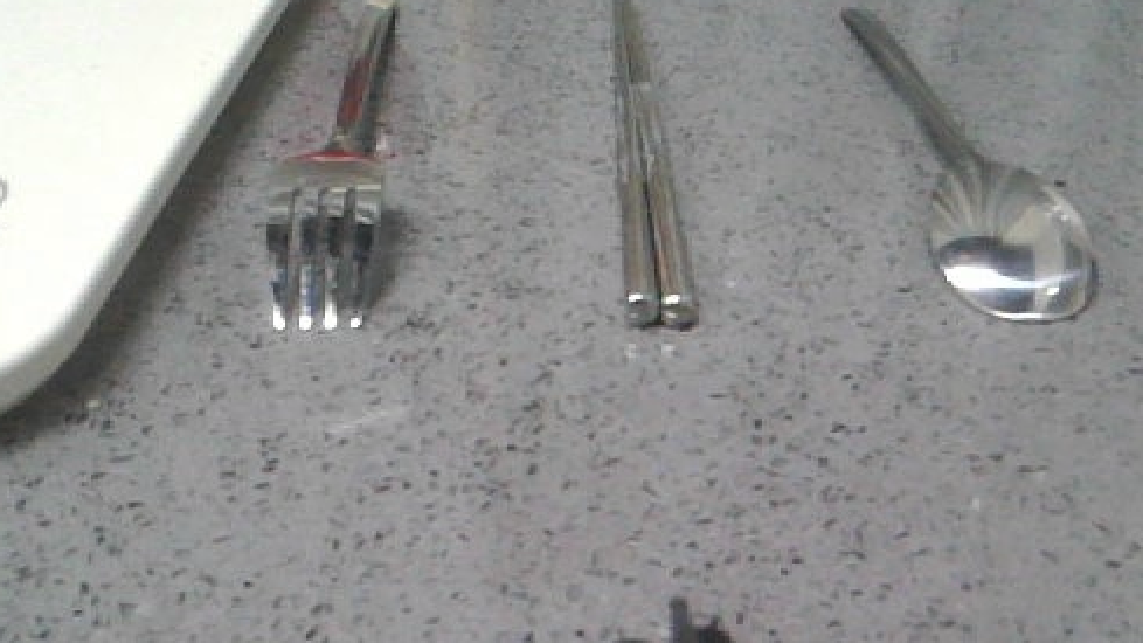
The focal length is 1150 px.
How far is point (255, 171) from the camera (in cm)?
27.7
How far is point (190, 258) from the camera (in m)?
0.25
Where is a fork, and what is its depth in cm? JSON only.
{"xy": [337, 183], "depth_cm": 24.8}
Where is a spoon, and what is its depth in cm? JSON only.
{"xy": [994, 227], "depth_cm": 27.2}
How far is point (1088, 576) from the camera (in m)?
0.18
